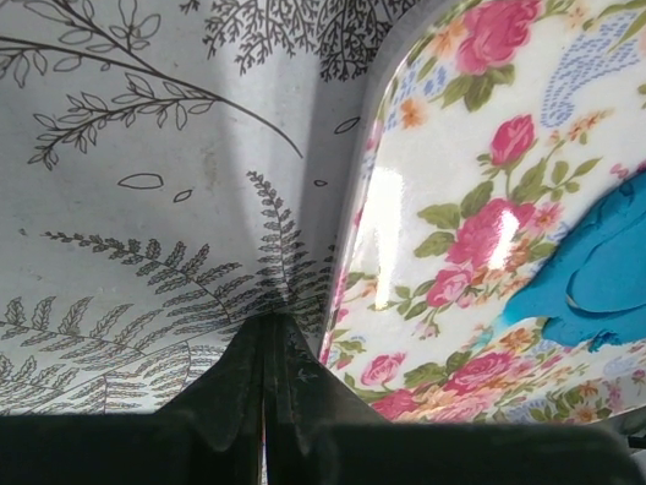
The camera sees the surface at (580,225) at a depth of 164 mm.
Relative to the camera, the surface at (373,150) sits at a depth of 116 mm.
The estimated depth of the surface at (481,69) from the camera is 112 mm.
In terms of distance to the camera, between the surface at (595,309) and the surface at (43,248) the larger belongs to the surface at (595,309).
